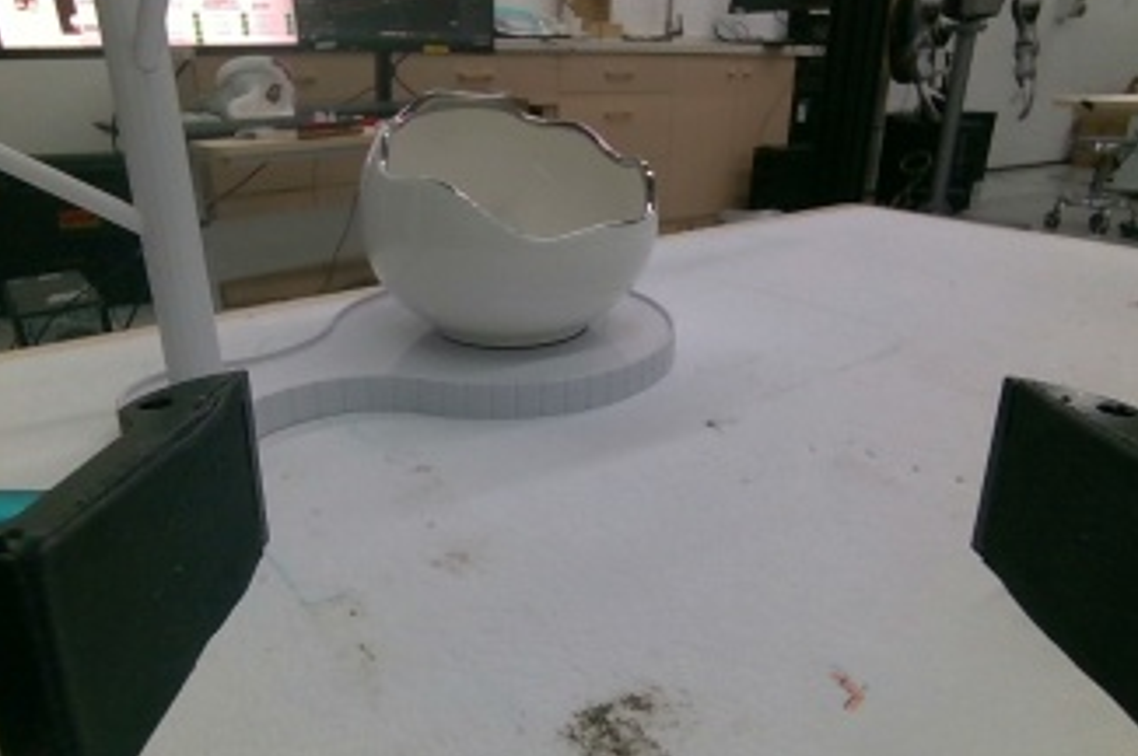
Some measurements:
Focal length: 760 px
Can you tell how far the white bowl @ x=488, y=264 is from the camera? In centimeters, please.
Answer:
30.2 cm
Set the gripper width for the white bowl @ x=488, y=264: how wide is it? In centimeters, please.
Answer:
12.5 cm
